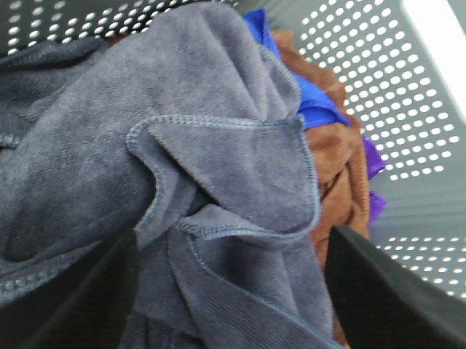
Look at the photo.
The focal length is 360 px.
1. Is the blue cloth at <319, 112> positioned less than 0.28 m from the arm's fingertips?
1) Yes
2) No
1
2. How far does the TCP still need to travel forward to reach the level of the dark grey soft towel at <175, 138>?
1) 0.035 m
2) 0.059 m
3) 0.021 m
2
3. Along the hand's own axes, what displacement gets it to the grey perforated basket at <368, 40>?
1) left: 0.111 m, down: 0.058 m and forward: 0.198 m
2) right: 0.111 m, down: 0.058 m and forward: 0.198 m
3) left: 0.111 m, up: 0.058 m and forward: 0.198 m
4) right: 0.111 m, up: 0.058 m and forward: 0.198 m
4
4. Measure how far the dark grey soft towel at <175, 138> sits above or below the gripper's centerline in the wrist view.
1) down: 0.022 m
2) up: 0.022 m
2
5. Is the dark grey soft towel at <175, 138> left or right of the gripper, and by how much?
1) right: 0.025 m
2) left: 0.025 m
2
